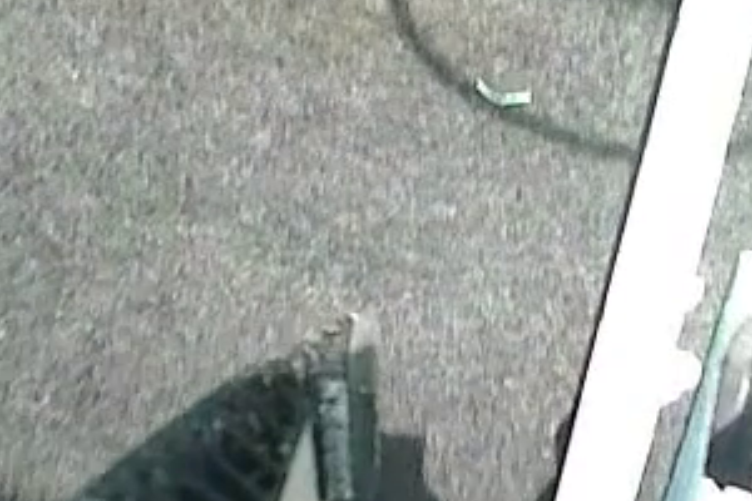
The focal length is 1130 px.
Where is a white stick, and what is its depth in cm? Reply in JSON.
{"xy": [678, 196], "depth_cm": 18.8}
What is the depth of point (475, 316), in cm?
18.9
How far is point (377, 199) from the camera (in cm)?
18.7
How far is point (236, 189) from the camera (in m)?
0.186
